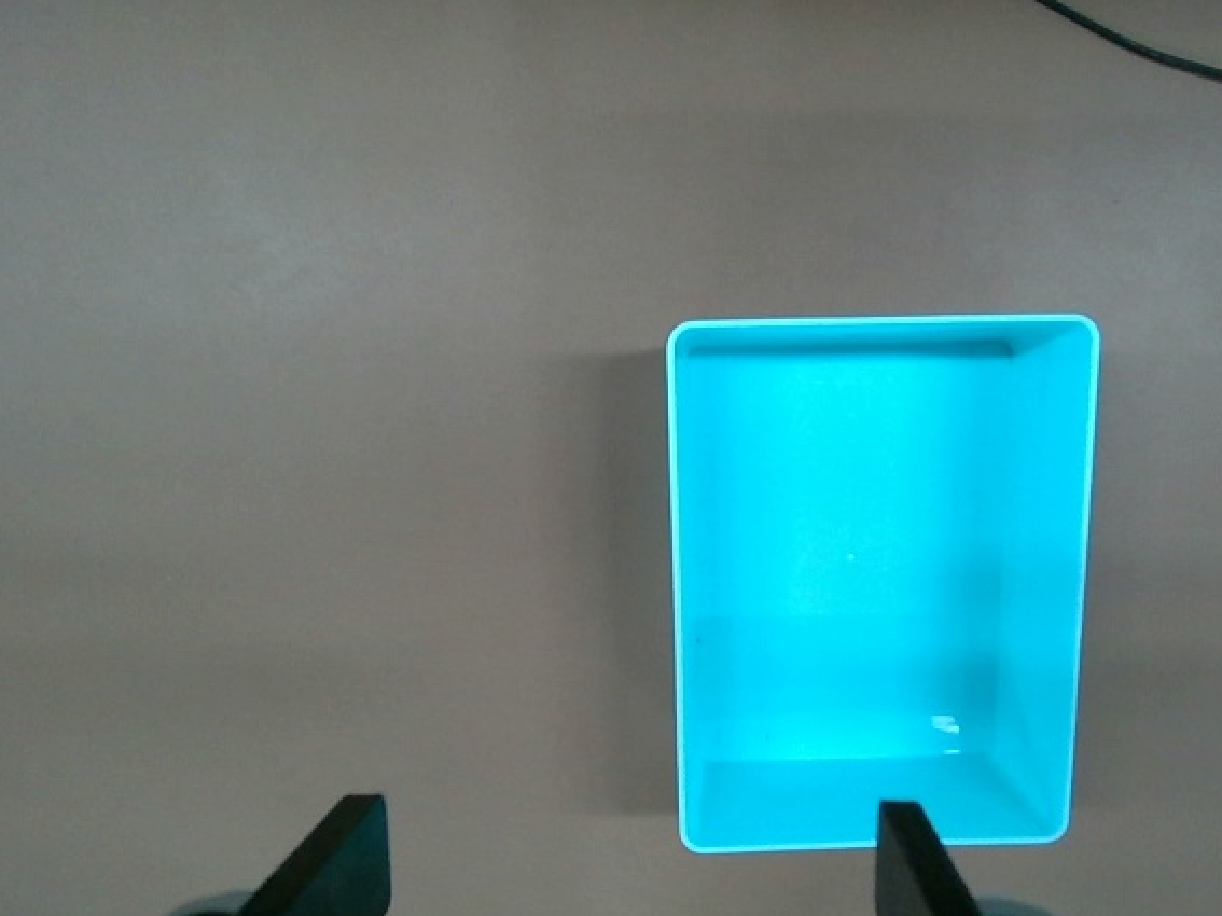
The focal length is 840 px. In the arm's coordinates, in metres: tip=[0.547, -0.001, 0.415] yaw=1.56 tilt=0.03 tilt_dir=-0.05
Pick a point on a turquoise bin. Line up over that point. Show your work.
Turquoise bin: pixel (884, 473)
Going straight down, the gripper lands at: (670, 543)
Gap right in the picture ≈ 0.140 m
Gap up in the picture ≈ 0.029 m
Picture right, in the arm's axes = (cos(yaw), sin(yaw)) = (cos(1.56), sin(1.56)) = (0.011, 1.000)
Picture up, in the arm's axes = (-sin(yaw), cos(yaw)) = (-1.000, 0.011)
Move = gap right · picture right + gap up · picture up = 0.140 · (0.011, 1.000) + 0.029 · (-1.000, 0.011) = (-0.027, 0.140) m
Target = tip + move = (0.547, -0.001) + (-0.027, 0.140) = (0.520, 0.139) m
Length of the move = √((-0.027)² + 0.140²) = 0.143 m
Lined up before moving (within 0.02 m)? 0.143 ≥ 0.02, so no
